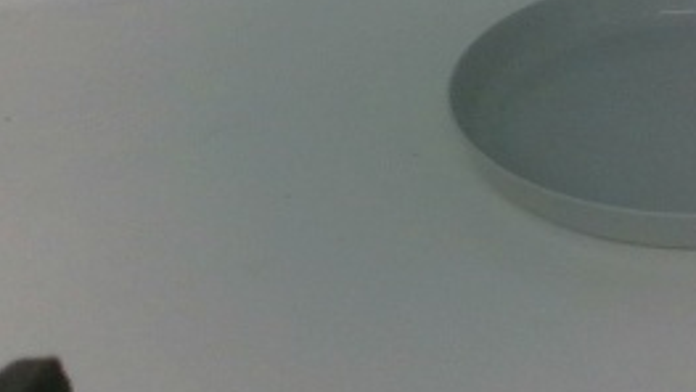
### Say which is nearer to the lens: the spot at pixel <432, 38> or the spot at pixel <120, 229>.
The spot at pixel <120, 229>.

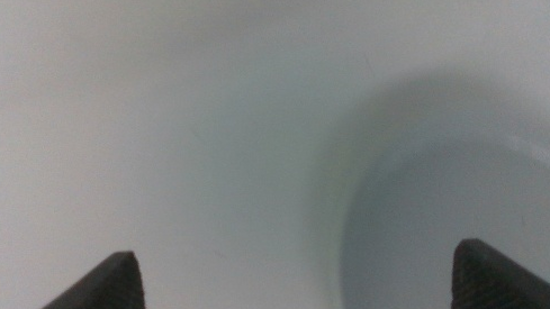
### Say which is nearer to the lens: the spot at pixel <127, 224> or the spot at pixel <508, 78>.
The spot at pixel <127, 224>.

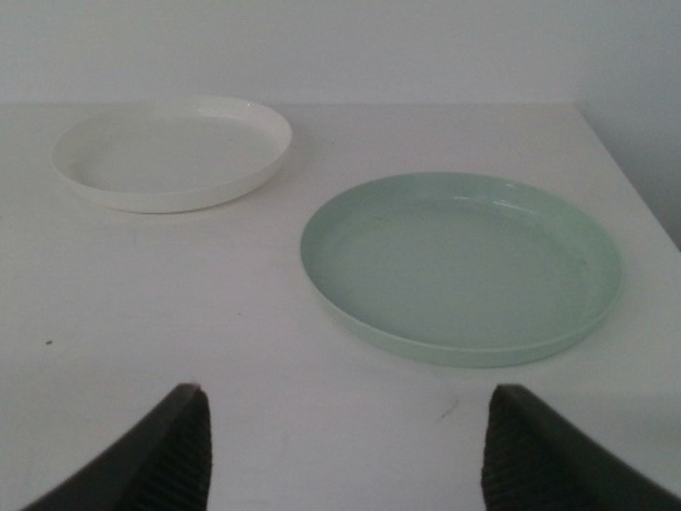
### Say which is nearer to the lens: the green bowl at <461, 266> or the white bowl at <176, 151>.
The green bowl.

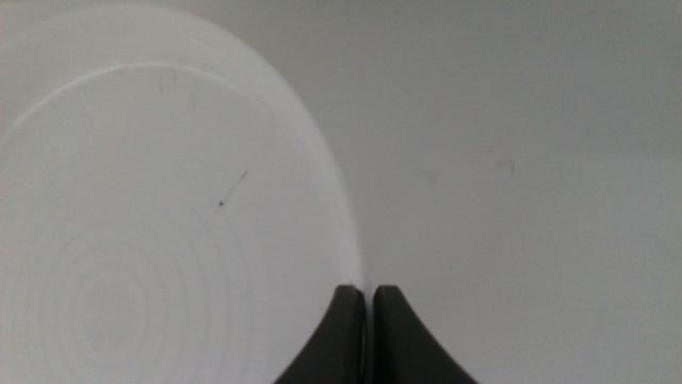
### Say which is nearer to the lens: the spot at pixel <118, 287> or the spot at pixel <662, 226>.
The spot at pixel <118, 287>.

